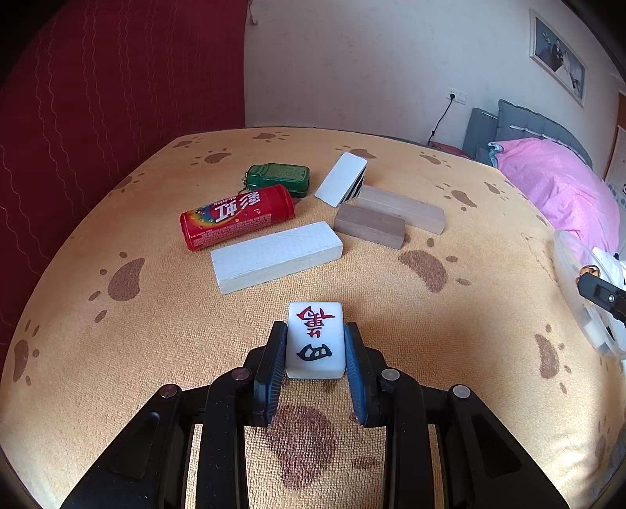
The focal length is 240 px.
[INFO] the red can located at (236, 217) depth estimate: 17.2 centimetres
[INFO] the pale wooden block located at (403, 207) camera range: 21.4 centimetres
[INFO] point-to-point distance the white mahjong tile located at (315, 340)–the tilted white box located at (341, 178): 16.8 centimetres
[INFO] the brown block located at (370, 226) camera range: 18.9 centimetres
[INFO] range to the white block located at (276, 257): 15.7 centimetres
